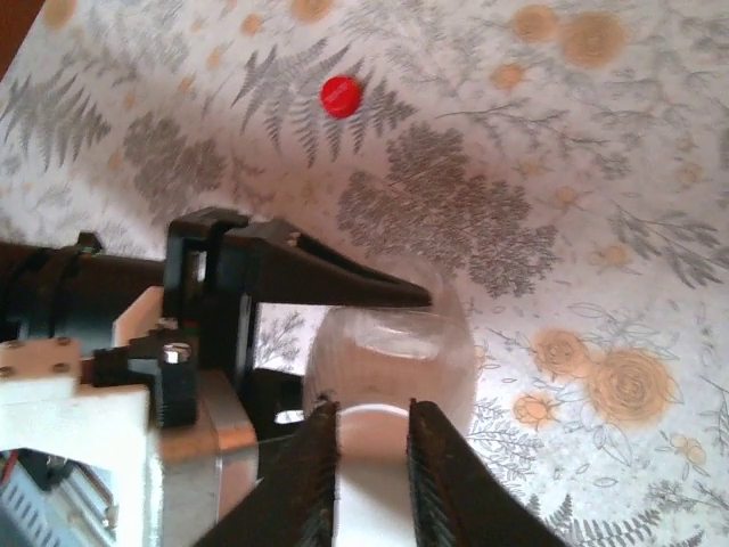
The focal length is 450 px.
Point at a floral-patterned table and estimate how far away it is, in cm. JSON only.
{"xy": [592, 228], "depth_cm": 27.3}
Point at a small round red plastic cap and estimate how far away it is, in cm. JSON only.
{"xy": [340, 96], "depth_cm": 32.6}
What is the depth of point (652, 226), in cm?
26.3
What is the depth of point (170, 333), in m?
0.109
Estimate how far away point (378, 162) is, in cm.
32.3
